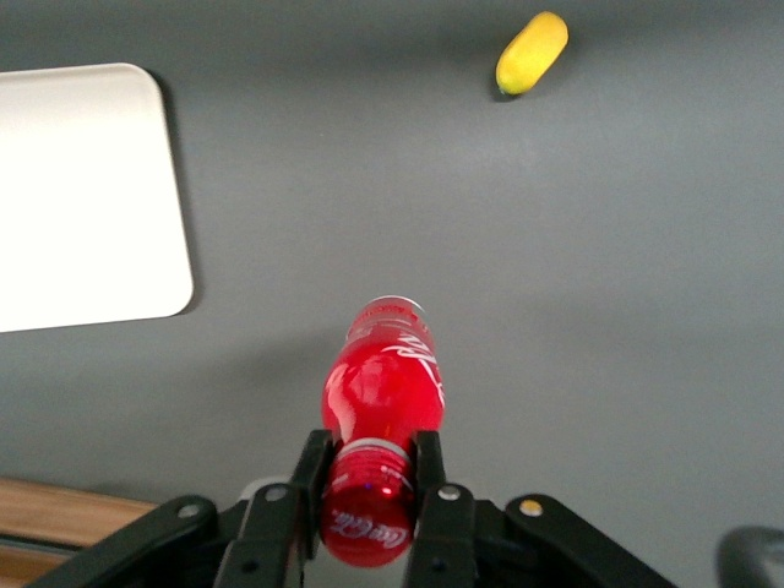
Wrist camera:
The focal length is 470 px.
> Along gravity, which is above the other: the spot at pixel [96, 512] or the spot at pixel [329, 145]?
the spot at pixel [96, 512]
